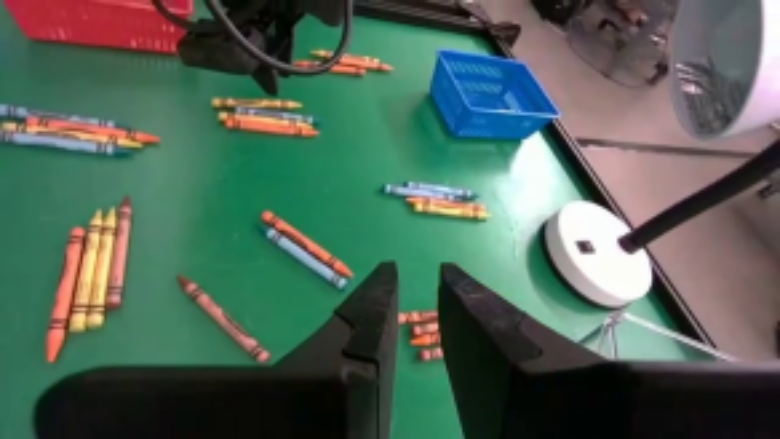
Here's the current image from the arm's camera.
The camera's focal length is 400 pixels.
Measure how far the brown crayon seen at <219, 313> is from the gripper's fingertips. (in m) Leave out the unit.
0.220
